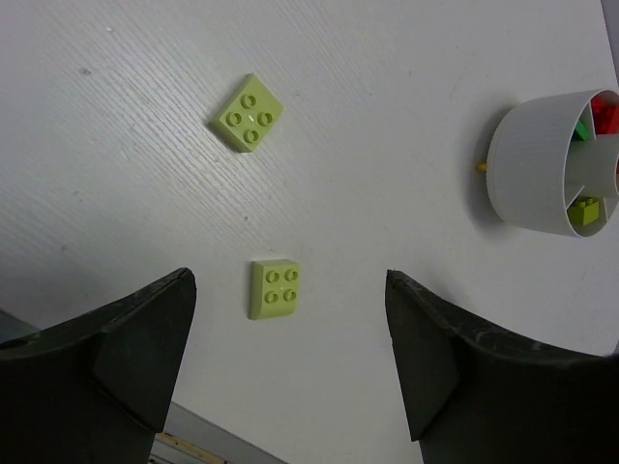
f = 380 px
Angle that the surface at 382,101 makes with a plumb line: 90 degrees
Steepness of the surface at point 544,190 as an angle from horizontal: 90 degrees
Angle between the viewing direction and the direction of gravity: 34 degrees
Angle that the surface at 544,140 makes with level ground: 88 degrees
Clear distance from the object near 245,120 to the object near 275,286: 8 cm
